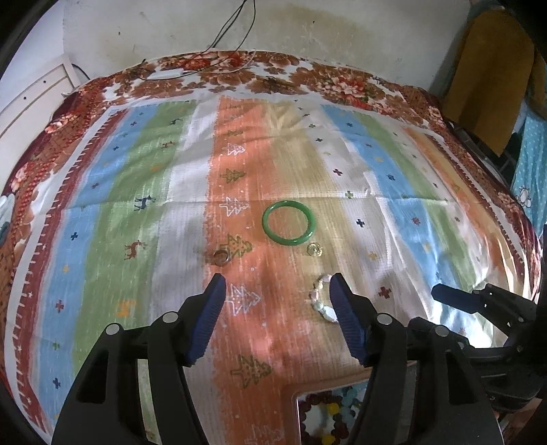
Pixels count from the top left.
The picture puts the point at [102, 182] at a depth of 11.2 in.
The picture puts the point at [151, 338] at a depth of 2.4 in.
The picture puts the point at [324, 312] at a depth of 8.8 in.
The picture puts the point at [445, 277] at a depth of 11.2 in.
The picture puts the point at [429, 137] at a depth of 27.0 in.
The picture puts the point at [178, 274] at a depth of 8.9 in.
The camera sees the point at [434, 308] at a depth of 9.4 in.
